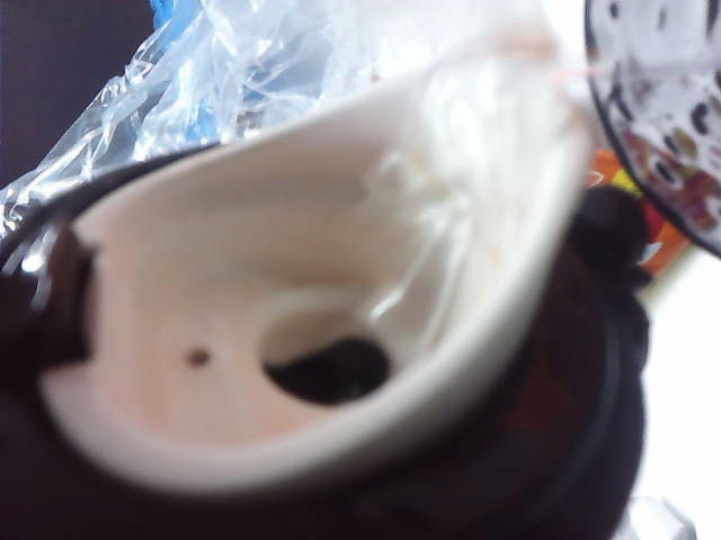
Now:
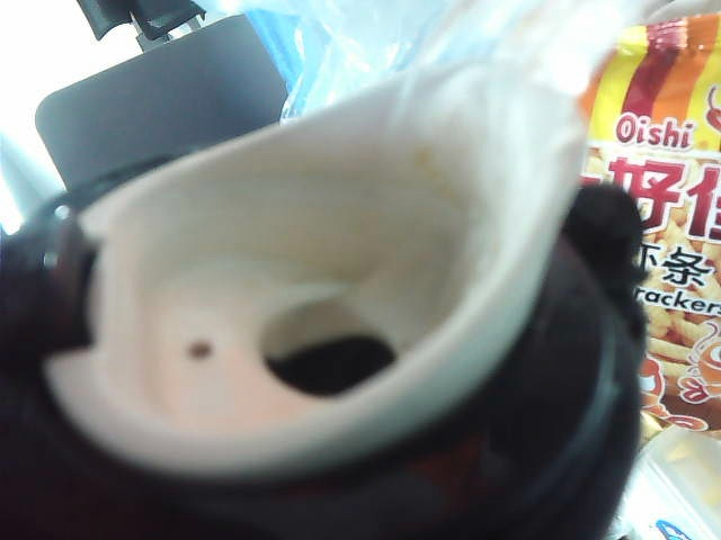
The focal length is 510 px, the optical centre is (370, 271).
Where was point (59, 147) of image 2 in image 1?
out of view
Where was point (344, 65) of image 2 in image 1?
[212, 40]
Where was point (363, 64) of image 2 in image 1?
[232, 47]
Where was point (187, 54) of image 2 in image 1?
out of view
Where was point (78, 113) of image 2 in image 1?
out of view
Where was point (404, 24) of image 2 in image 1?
[283, 25]
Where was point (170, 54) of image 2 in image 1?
out of view
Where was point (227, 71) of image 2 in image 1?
out of view
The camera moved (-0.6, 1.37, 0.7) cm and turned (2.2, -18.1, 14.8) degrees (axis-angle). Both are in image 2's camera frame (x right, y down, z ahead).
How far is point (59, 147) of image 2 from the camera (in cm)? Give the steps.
Match in image 1: out of view, so can't triangulate
Estimated depth ≈ 53.6 cm
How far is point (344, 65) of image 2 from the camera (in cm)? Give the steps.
Match in image 1: (212, 40)
Lens distortion: small
Corrected for the turn = (212, 40) rotated by (-2.2, 18.1, -14.8) degrees = (331, 100)
Shift in y = 100 - 65 = 35 px
Pixels from centre = 100 - 271 = -171 px
Depth = (focal length * move down - pixels from centre * move ahead) / shift = (510 * 1.37 - (-171) * 0.7) / 35 = (698.7 - (-119.7)) / 35 = 818.4 / 35 = 23.4 cm
